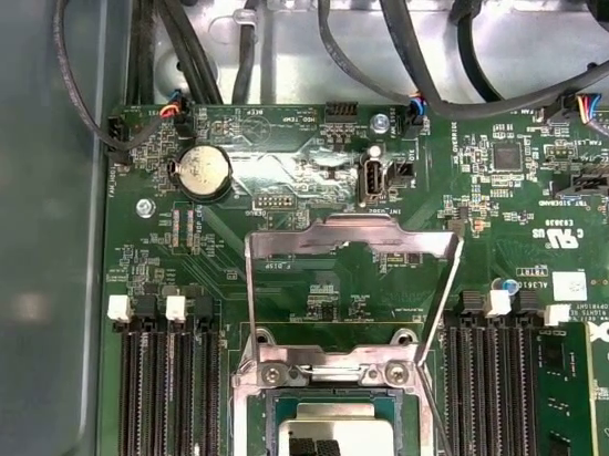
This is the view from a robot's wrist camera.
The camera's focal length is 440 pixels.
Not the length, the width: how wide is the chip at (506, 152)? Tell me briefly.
Roughly 1.1 cm.
